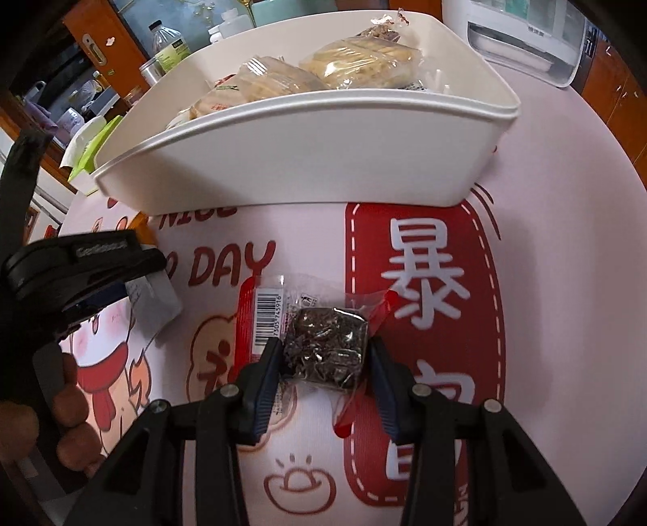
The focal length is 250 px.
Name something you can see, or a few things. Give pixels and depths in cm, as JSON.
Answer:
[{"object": "dark snack packet", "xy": [327, 347], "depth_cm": 11.2}, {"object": "white bin", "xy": [307, 162], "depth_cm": 12.0}]

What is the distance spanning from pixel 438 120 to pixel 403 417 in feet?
0.364

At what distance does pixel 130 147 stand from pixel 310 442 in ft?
0.983

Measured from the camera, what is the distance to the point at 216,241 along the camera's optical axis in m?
0.172

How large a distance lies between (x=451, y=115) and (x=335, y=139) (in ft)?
0.175

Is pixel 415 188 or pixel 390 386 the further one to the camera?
pixel 415 188

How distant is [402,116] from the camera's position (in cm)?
8.1

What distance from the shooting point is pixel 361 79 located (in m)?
0.109

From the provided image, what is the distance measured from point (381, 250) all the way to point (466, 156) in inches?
2.92

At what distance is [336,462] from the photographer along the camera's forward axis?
110mm

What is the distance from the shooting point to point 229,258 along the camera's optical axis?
164 mm

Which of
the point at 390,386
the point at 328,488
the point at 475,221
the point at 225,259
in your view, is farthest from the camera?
the point at 225,259

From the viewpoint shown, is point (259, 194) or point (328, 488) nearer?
point (328, 488)

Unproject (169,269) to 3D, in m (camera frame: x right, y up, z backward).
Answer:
(-0.127, 0.007, -0.173)

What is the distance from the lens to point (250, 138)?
0.338ft

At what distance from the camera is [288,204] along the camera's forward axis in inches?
6.65

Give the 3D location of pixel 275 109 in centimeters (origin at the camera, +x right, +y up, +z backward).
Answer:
(-2.0, 7.0, -8.4)

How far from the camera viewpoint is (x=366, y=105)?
79 millimetres
